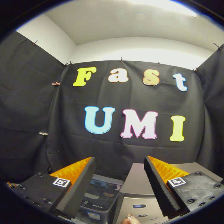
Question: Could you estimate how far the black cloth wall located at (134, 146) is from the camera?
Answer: 0.875 metres or so.

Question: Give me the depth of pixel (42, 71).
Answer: Roughly 0.951 metres.

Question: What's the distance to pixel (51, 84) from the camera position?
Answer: Somewhere near 1.127 metres.

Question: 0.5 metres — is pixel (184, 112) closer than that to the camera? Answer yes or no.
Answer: no

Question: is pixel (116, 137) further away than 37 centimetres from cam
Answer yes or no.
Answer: yes

